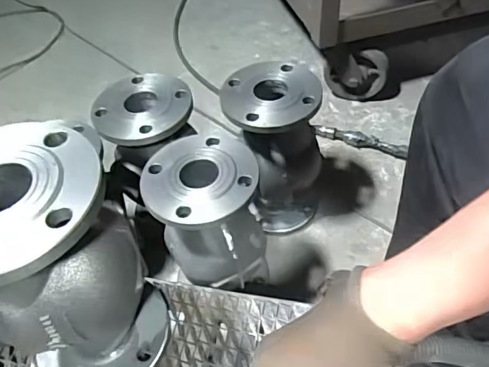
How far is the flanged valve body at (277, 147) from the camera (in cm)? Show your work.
Opposite edges: (253, 64), (308, 223)
Real span ~ 28.9 cm
Span in the image = sqrt((308 - 253)**2 + (223 - 64)**2) = 168 px
Focal length ~ 480 px
Distance = focal length * real span / span in the image = 480 * 28.9 / 168 = 82.6 cm
